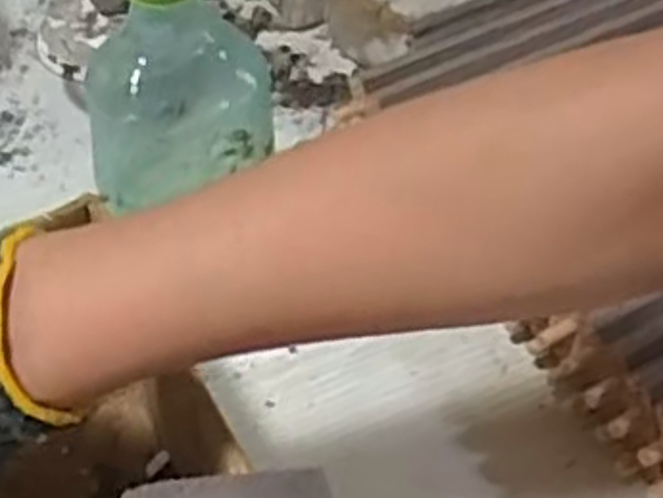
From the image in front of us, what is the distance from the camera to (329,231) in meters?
0.300

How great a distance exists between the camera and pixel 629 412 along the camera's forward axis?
48.8 centimetres

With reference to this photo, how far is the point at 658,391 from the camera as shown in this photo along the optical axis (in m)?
0.487

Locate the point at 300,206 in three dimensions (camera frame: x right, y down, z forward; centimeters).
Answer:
(-0.8, -1.1, 30.0)

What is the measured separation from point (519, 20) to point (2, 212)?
1.029 ft

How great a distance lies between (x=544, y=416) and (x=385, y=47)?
0.250 metres

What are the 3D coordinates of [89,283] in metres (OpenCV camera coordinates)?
(-0.067, 0.010, 0.311)

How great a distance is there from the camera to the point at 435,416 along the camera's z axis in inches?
21.25

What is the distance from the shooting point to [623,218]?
0.295 m

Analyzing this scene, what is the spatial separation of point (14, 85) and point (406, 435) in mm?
348

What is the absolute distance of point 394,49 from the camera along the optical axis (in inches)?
25.88

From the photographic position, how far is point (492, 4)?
0.661 metres

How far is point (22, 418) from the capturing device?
0.307 meters

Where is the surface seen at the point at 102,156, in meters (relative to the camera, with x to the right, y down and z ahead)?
(-0.099, -0.040, 0.487)

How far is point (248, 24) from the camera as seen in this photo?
749mm
